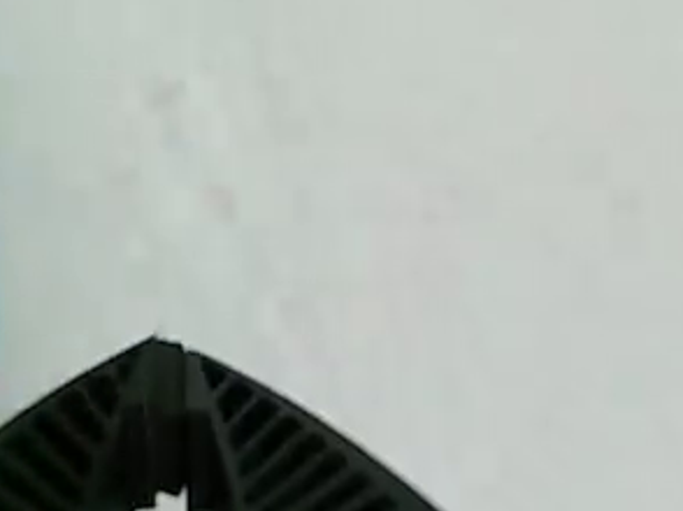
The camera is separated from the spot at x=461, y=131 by 8.8 in.
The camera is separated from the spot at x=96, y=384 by 4.6 in.
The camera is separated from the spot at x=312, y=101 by 8.8 in.
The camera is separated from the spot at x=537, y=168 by 8.9 in.
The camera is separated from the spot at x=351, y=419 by 9.4 in.
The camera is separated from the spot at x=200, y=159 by 9.0 in.
